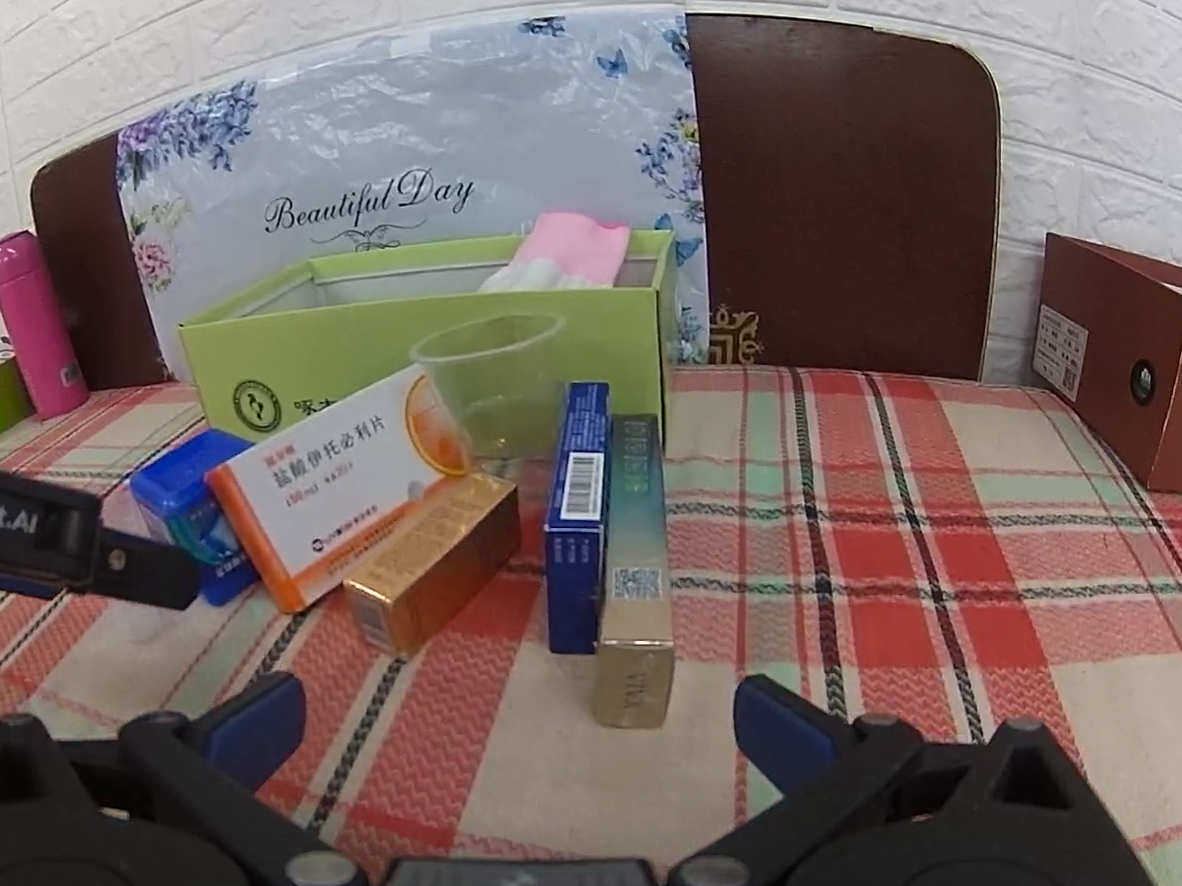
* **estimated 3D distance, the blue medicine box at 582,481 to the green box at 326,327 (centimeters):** 18.1
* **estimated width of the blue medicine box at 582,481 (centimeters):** 1.9
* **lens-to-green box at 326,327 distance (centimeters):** 32.9
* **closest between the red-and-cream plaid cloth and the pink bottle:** red-and-cream plaid cloth
